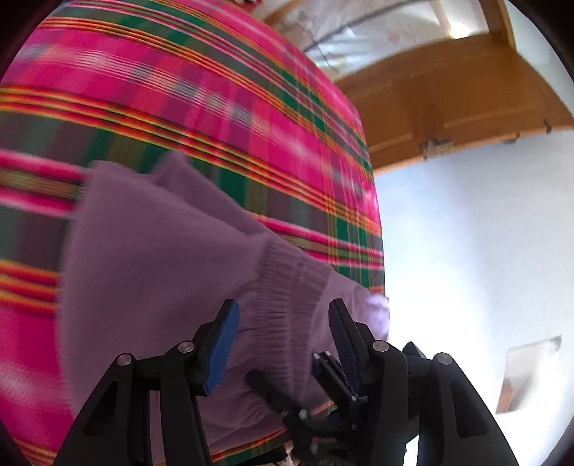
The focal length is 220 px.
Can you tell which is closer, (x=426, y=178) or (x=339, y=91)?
(x=339, y=91)

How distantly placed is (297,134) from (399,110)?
1108 millimetres

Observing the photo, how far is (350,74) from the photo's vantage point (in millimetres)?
1313

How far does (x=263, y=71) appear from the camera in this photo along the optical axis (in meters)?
0.27

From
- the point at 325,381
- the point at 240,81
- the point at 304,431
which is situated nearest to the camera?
the point at 304,431

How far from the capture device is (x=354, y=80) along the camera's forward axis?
1267mm

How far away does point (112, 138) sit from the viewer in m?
0.12

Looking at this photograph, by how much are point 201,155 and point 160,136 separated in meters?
0.04

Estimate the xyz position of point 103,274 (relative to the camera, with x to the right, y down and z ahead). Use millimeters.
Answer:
(-96, 14, 86)

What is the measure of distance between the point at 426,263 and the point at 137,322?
123.0cm

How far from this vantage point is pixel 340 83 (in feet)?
4.49

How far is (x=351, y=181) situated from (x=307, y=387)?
0.36m

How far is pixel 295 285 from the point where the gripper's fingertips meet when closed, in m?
0.05

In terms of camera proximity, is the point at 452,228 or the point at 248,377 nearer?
the point at 248,377

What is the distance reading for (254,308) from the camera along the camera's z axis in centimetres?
16.5

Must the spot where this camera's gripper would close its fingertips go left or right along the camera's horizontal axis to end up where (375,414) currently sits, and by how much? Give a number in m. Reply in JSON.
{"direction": "right", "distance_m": 0.026}

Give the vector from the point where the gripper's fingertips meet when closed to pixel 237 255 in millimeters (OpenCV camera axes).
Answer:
(-35, -29, 26)

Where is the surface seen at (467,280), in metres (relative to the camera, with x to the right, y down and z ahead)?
(0.918, 0.170, 0.838)

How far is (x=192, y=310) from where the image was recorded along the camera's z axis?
0.13 metres

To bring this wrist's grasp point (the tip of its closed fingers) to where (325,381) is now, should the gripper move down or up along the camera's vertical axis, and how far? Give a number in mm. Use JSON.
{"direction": "down", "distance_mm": 102}

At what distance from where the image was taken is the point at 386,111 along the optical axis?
3.391 feet

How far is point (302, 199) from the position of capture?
0.28 metres

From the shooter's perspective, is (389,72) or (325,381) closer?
(325,381)

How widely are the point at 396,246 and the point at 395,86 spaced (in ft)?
3.35

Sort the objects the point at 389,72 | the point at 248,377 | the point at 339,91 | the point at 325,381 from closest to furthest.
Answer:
the point at 248,377 → the point at 325,381 → the point at 339,91 → the point at 389,72

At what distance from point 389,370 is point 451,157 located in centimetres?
138.5

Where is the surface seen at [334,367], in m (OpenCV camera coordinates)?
(0.051, 0.128, 0.206)
